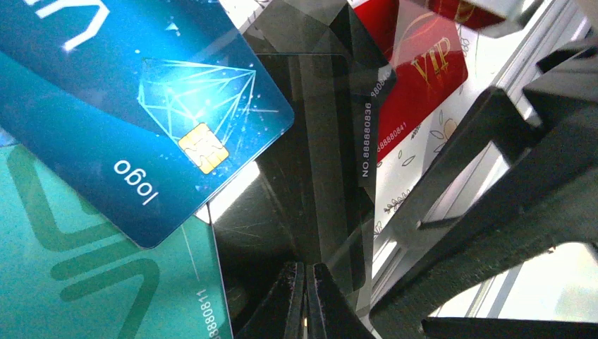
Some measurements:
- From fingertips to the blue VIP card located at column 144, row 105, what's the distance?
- 67 mm
